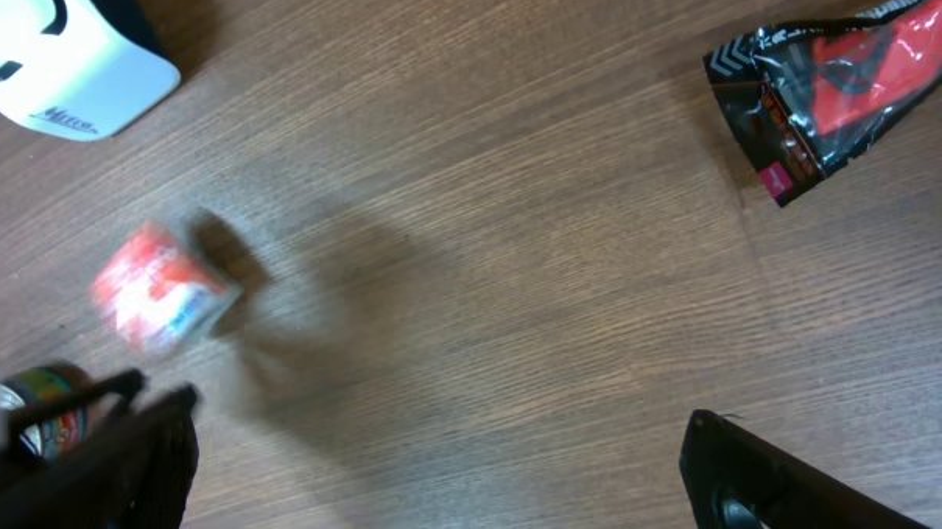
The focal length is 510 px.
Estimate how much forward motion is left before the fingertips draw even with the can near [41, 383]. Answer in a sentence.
The axial distance from the jaws to the can near [41, 383] is 20.3 cm.
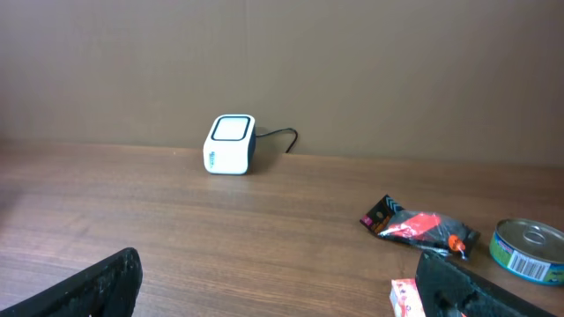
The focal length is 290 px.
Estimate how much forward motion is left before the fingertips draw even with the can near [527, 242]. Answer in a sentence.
The axial distance from the jaws to the can near [527, 242] is 18.5 cm.
